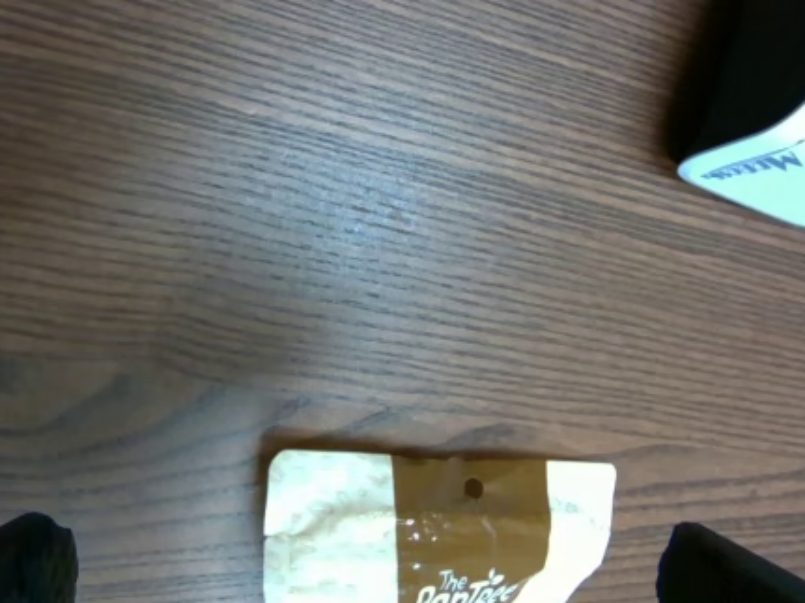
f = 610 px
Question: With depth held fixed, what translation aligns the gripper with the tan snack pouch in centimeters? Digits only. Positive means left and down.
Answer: -2.6, 8.5

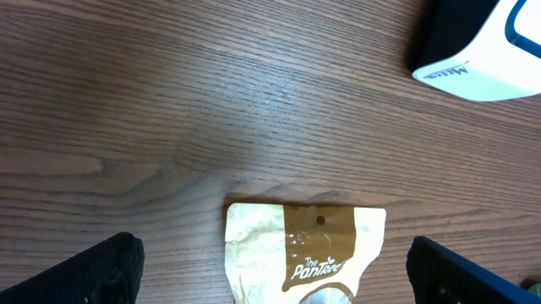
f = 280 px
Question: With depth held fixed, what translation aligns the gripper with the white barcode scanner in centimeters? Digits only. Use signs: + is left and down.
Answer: -13.4, -4.9

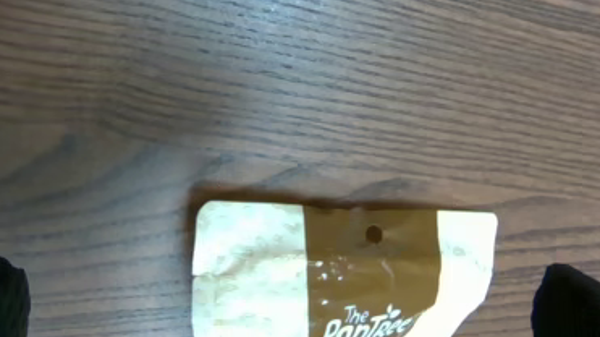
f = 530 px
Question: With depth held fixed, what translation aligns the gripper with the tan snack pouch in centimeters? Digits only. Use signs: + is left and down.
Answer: -2.6, 8.4

